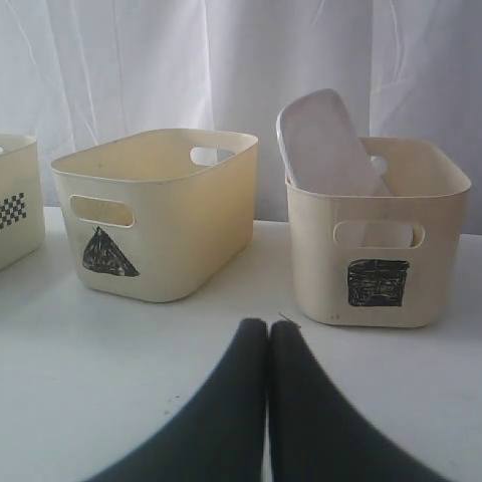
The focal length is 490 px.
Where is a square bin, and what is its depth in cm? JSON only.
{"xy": [313, 270], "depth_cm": 45.9}
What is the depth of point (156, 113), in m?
0.79
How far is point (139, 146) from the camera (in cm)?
68.8
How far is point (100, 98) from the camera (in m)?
0.80
